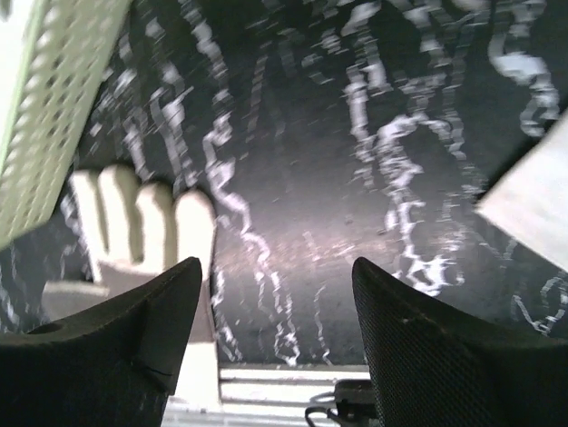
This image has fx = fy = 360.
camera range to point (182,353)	12.3 centimetres.
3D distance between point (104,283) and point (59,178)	11.5 centimetres.
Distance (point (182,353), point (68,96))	23.6 centimetres.
